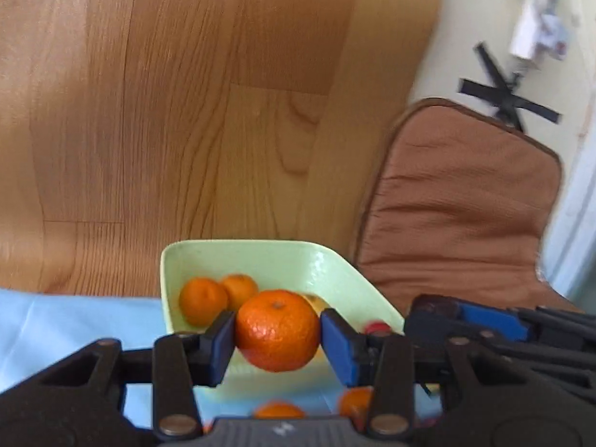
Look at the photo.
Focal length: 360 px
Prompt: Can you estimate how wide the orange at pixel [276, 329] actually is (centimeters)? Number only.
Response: 3.3

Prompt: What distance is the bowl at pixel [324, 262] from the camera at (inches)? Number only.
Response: 14.1

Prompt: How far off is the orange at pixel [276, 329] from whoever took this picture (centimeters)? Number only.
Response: 13.3

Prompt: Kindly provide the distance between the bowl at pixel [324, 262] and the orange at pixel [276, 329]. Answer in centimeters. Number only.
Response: 22.9

